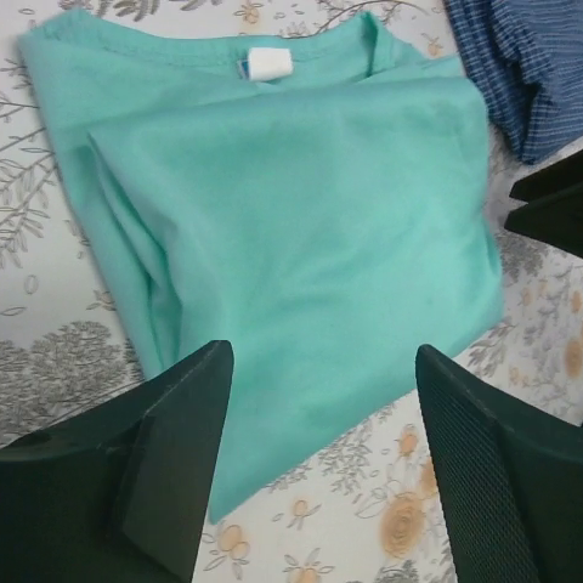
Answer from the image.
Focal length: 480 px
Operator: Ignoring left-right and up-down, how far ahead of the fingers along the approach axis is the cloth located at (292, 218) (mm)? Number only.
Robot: 93
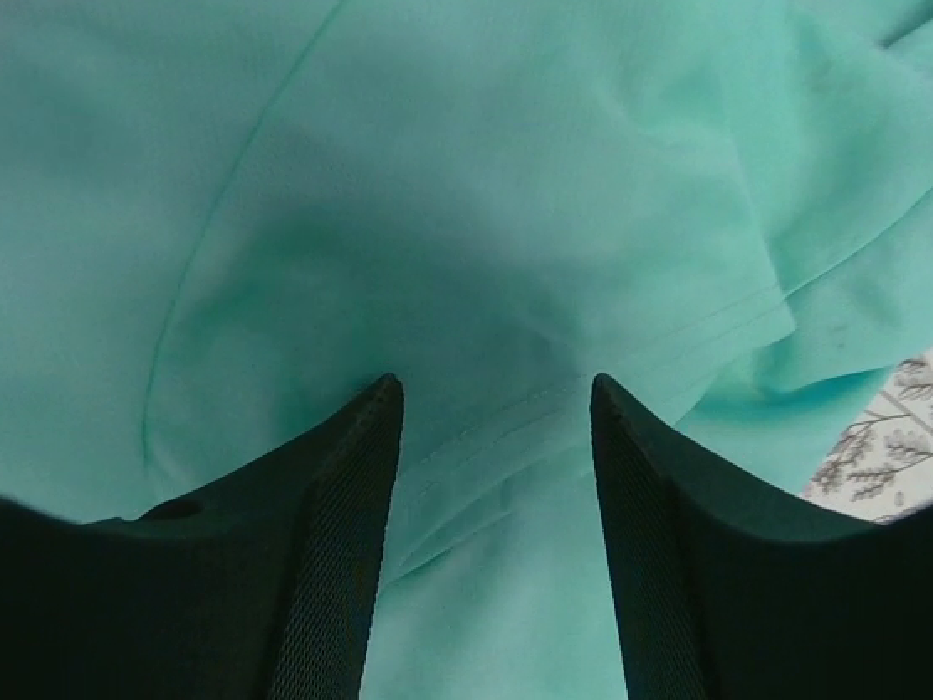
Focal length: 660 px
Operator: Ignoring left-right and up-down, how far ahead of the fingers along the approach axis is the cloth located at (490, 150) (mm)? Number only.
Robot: 34
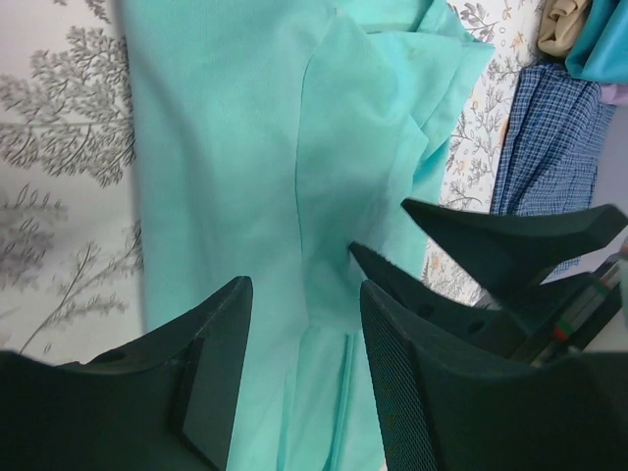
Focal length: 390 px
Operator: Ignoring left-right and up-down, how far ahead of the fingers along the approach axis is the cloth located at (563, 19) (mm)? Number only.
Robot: 315
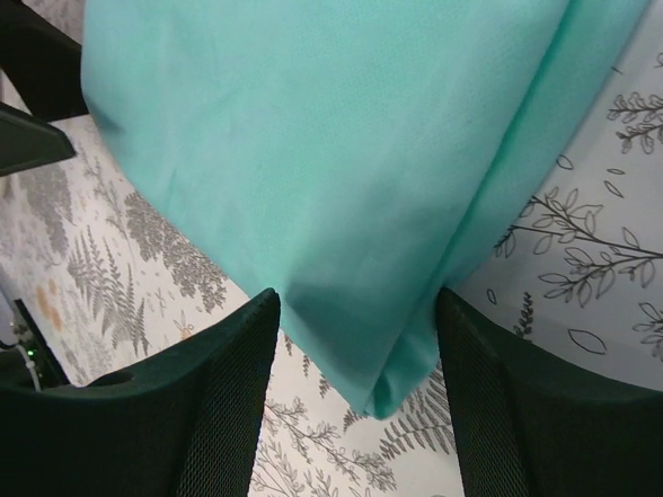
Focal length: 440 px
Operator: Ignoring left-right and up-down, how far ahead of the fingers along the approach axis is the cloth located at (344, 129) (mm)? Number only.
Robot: 34
